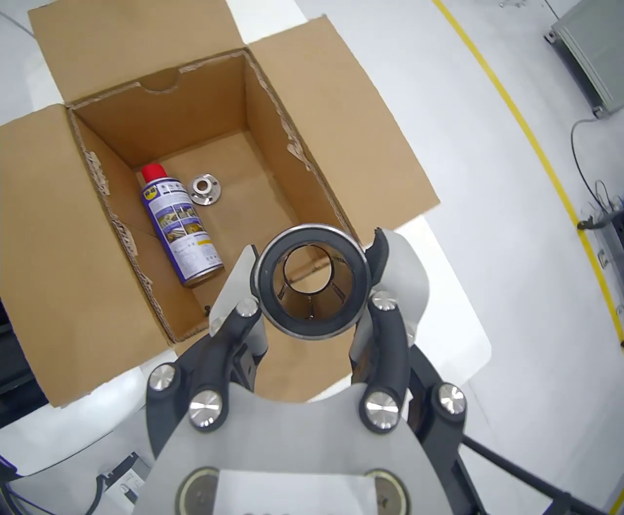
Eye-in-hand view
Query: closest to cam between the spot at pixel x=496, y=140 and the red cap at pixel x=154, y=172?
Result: The red cap at pixel x=154, y=172.
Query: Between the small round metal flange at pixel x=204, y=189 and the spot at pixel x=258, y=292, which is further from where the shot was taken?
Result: The small round metal flange at pixel x=204, y=189.
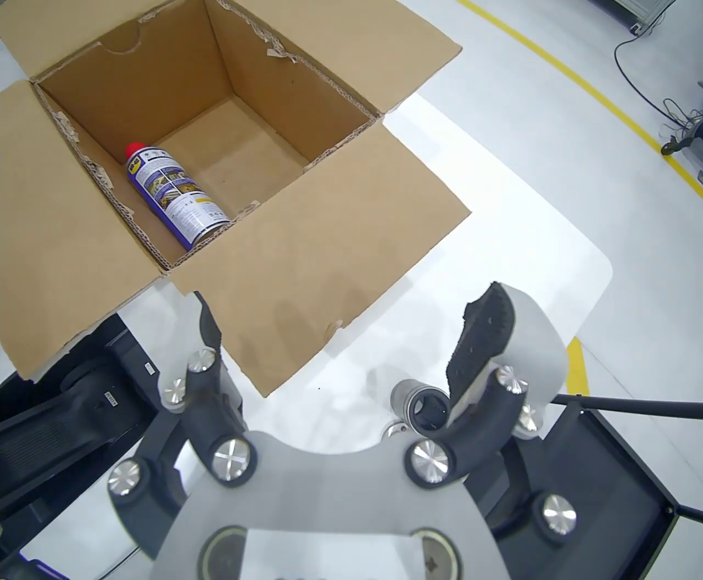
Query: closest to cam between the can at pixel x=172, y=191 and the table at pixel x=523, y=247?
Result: The can.
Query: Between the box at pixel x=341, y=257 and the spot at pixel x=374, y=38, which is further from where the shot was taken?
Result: The spot at pixel x=374, y=38.
